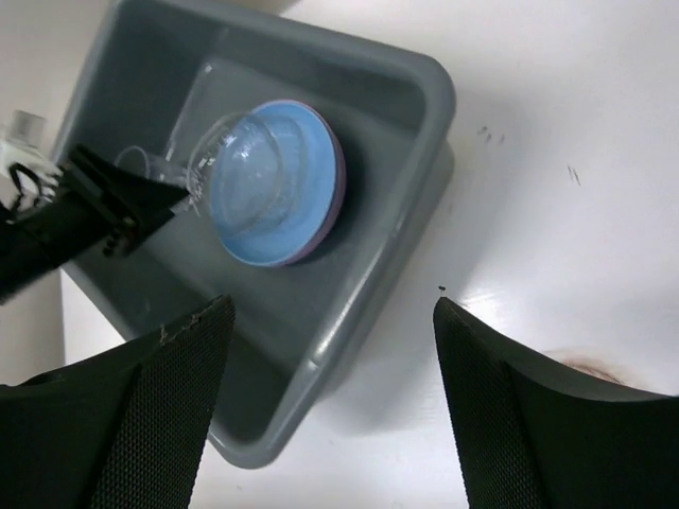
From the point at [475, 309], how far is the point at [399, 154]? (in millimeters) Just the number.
186
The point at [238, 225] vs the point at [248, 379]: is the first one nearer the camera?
no
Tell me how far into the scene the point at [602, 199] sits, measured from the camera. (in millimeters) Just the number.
363
